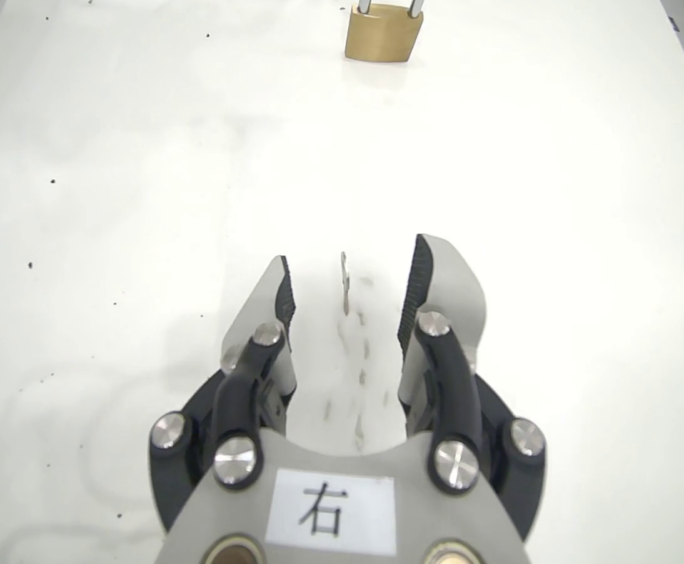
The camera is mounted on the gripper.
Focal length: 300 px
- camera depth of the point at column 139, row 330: 149 mm
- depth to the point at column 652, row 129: 209 mm
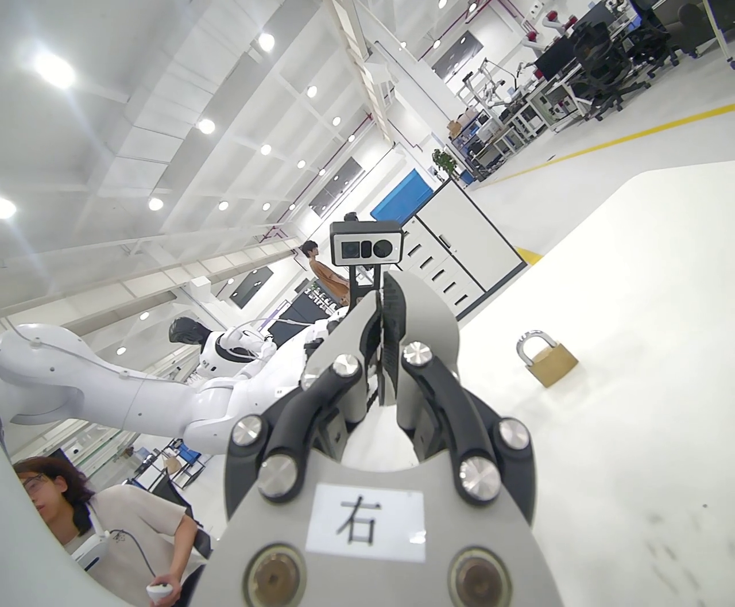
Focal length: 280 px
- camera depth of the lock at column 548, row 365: 294 mm
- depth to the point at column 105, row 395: 422 mm
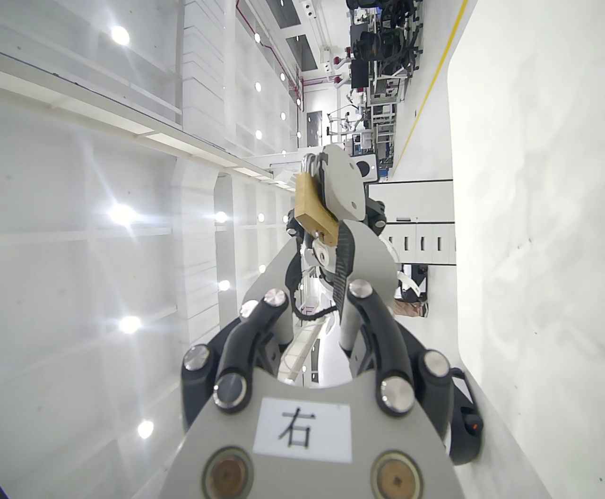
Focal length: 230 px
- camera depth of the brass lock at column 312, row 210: 173 mm
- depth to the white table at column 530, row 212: 276 mm
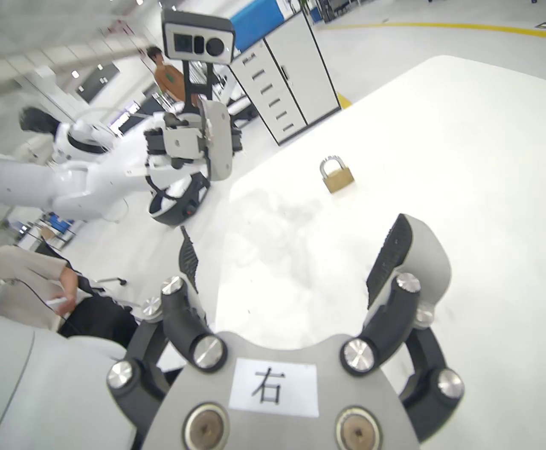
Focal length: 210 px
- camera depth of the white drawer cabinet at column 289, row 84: 1802 mm
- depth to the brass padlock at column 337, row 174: 324 mm
